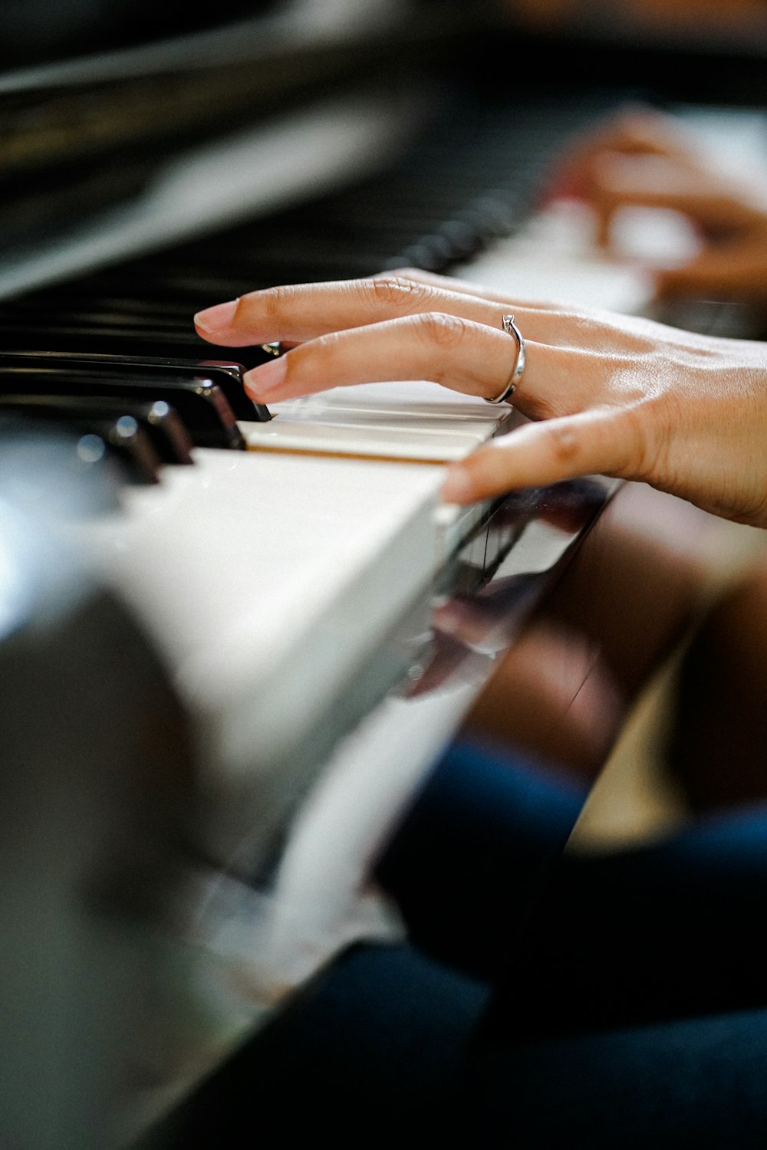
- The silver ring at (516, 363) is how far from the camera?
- 35.1 centimeters.
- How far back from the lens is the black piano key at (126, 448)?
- 30.3 centimeters.
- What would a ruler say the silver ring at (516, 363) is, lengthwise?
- 1.8 centimeters.
